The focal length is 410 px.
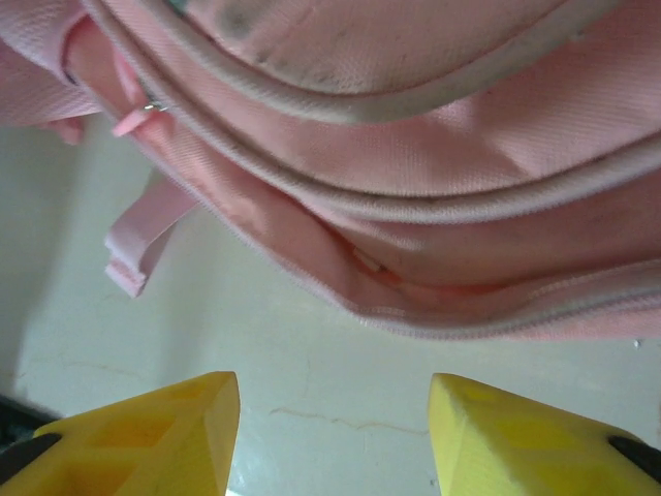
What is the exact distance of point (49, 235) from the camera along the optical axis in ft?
0.823

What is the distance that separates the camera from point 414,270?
0.390 feet

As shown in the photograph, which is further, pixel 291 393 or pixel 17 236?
pixel 17 236

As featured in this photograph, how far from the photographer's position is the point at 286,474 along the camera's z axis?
0.731ft

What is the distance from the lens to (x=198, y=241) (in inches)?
8.37

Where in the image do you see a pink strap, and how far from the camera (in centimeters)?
[139, 243], 21.8 centimeters

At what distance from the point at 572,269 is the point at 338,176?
65 mm

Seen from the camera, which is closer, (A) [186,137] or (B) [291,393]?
(A) [186,137]

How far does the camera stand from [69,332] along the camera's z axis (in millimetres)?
262

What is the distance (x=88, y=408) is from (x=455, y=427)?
0.916 ft

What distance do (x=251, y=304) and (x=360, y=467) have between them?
100 millimetres

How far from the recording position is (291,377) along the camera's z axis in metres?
0.209

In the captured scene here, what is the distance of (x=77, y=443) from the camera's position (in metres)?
0.062

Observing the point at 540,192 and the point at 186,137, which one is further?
the point at 186,137

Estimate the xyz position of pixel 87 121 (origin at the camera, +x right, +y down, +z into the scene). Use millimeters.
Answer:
(-133, -69, 223)

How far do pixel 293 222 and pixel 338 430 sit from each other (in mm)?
130

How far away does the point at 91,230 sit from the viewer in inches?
9.37

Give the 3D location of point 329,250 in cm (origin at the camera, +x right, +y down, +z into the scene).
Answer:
(0.1, 0.1, 12.6)
